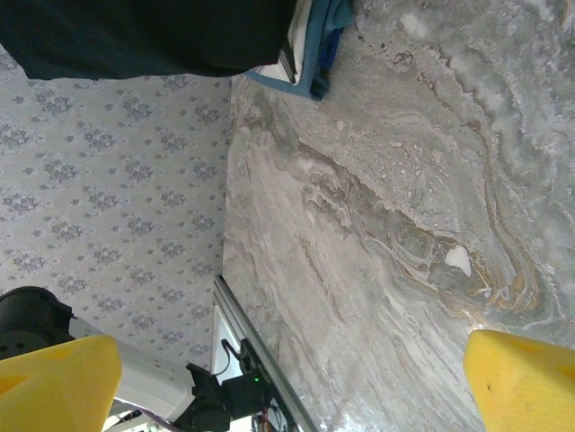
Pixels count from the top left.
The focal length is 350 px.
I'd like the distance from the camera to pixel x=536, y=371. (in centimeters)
Around 6.8 cm.
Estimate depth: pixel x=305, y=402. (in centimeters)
It's roughly 46.3 cm from the lens.
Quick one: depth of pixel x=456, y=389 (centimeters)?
Looks like 25.1 cm.
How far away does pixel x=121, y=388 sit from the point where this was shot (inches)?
About 17.5 in.
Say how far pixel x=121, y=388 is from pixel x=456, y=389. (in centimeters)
That's roughly 39.9 cm.
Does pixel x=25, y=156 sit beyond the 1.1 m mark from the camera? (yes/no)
No.
